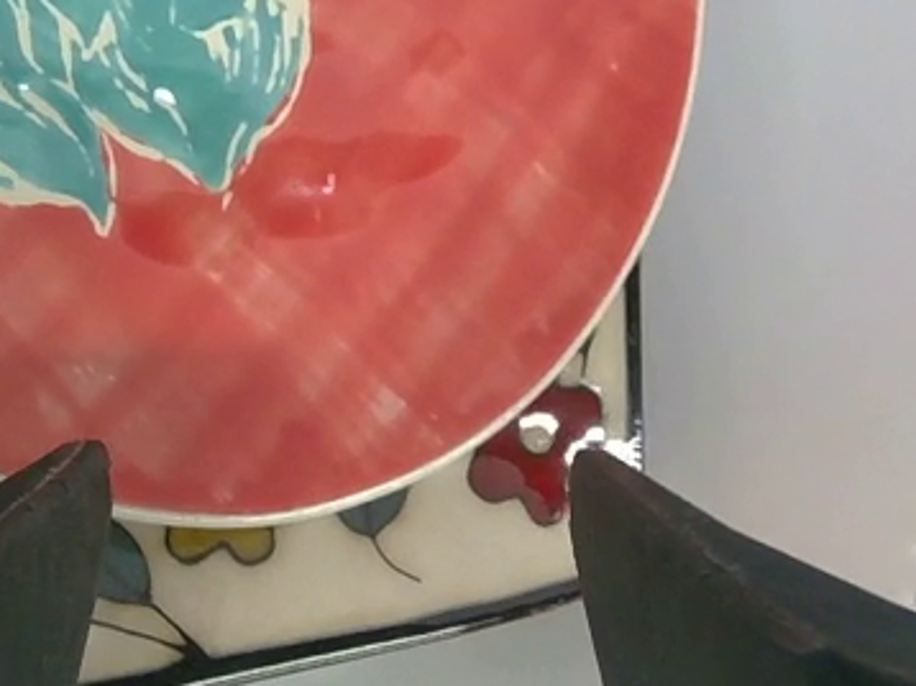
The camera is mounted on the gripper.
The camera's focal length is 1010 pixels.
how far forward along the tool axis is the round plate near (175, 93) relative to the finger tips 3.0 in.
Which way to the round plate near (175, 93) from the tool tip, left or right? Left.
